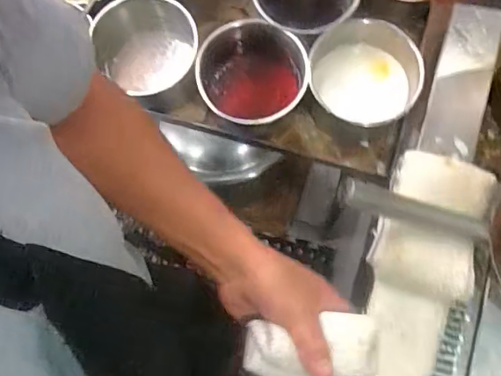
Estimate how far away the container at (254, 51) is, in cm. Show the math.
Opposite edges: (194, 72), (310, 72)
Physical size ≈ 16.3 cm
Size in pixels = 310 - 194 = 116 px
Focal length ≈ 510 px
Depth = focal length * physical size / size in pixels = 510 * 16.3 / 116 = 71.7 cm
